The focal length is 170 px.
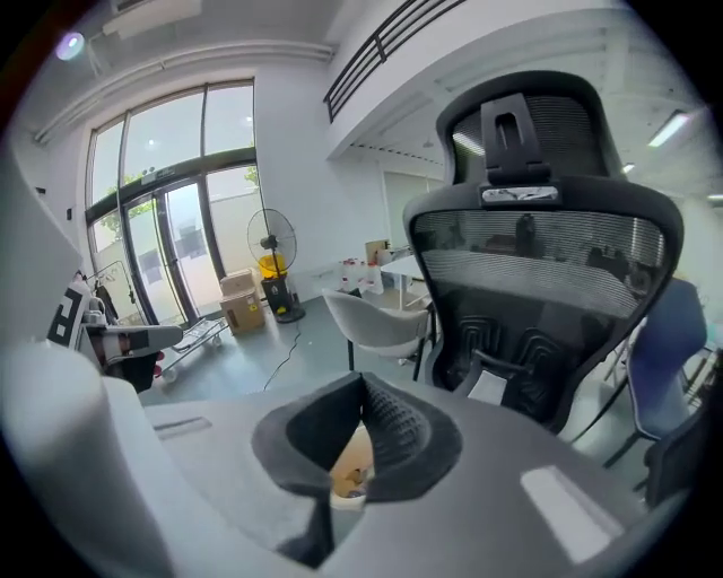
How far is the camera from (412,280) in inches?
143.23

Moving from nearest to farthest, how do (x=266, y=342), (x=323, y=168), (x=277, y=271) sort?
(x=266, y=342), (x=277, y=271), (x=323, y=168)

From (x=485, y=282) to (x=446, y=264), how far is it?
92 millimetres

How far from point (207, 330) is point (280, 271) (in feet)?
4.301

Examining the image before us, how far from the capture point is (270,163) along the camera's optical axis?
85.90 inches

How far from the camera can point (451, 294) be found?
1.309 feet

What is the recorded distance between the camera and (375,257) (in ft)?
11.661

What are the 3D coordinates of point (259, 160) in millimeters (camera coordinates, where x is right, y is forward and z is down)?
(-1657, 2090, -2051)

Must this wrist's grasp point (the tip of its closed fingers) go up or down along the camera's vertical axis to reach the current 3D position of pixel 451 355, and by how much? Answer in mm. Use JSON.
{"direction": "down", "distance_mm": 161}

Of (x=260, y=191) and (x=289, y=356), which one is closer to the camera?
(x=289, y=356)

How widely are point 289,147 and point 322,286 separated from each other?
2.498m

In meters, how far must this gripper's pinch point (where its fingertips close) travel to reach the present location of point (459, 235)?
0.310

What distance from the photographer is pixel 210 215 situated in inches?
82.23

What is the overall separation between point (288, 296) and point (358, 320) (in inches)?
86.35

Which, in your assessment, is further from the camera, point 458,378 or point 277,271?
point 277,271

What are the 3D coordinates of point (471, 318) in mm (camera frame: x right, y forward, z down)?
(277, 390, 76)

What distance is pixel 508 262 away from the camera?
0.797 ft

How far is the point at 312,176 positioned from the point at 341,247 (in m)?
1.373

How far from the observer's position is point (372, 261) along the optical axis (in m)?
3.549

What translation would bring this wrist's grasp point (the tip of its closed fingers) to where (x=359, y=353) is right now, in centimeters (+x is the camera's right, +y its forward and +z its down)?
(-2.2, 129.8, 50.1)

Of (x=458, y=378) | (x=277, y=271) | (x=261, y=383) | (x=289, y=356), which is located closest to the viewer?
(x=458, y=378)

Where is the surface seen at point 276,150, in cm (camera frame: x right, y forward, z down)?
(-142.5, 216.2, -227.5)

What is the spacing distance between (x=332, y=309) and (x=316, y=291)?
92.20 inches

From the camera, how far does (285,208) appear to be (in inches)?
97.21

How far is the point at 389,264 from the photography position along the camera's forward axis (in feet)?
3.396

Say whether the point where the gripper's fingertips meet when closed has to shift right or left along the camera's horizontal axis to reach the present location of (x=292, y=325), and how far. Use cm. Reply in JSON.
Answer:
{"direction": "left", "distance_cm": 89.7}

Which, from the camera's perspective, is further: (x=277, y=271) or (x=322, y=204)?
(x=322, y=204)
